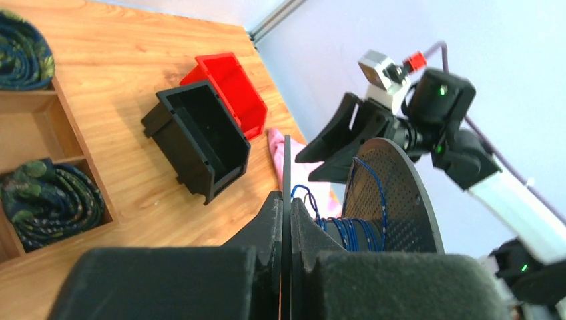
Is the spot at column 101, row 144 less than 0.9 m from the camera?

Yep.

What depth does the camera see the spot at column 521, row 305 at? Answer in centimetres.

I'd say 46 cm.

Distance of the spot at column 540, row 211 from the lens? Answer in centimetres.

Its depth is about 42 cm.

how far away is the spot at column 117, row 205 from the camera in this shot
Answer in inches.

The spot at column 117, row 205 sits about 15 in away.

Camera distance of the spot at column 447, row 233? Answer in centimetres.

Its depth is about 85 cm.

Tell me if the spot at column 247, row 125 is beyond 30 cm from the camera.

Yep.

